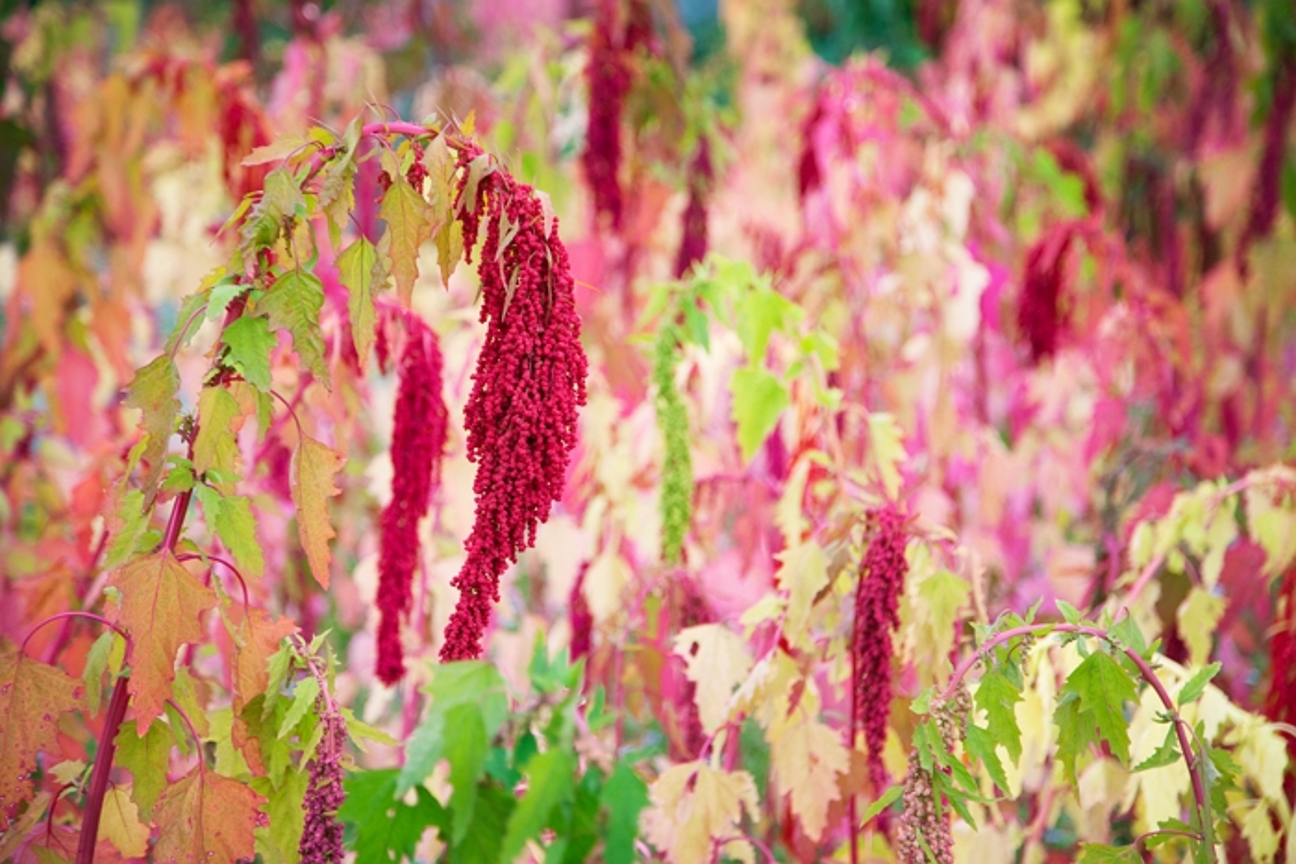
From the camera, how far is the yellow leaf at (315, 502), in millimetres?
1037
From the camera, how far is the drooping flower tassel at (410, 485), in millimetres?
1143
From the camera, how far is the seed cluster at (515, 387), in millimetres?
987
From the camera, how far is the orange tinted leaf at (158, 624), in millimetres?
983
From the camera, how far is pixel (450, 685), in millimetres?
925
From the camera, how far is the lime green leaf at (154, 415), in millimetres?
986
